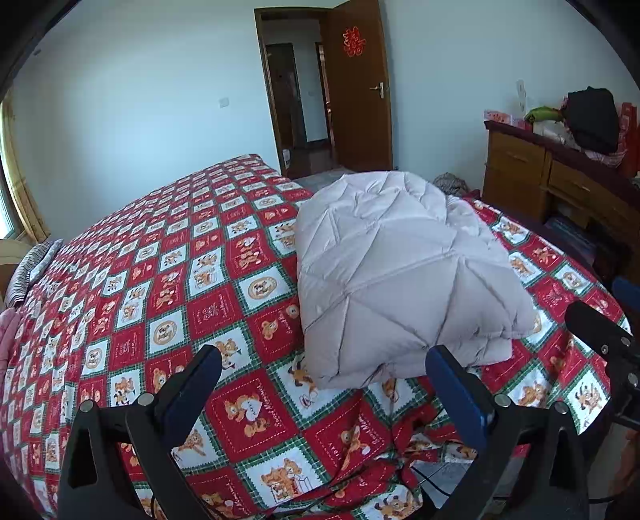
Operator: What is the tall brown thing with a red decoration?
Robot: an open door
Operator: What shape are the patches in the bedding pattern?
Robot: The patches are square.
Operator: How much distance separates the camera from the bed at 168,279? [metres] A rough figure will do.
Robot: Approx. 0.45 metres.
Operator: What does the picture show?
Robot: A bedroom with a puffy light grey quilted item on a bed covered in a red patterned sheet, with black gripper arms in the foreground.
